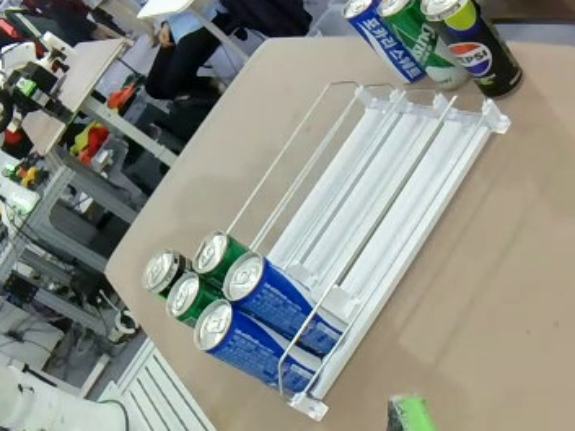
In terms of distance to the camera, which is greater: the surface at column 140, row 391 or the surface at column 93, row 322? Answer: the surface at column 93, row 322
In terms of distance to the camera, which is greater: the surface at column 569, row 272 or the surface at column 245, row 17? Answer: the surface at column 245, row 17
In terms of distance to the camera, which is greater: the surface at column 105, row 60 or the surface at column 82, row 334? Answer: the surface at column 82, row 334
